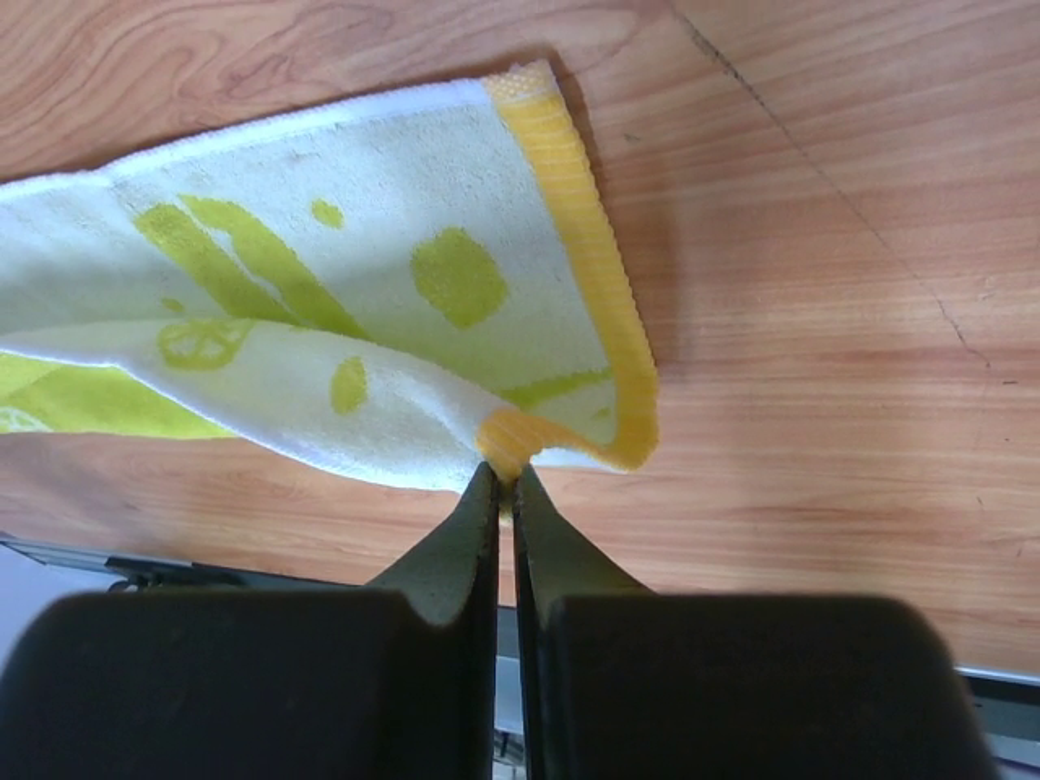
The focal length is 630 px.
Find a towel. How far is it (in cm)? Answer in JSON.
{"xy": [374, 285], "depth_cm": 20.2}
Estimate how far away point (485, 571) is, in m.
0.085
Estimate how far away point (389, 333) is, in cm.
22.1
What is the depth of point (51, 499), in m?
0.538
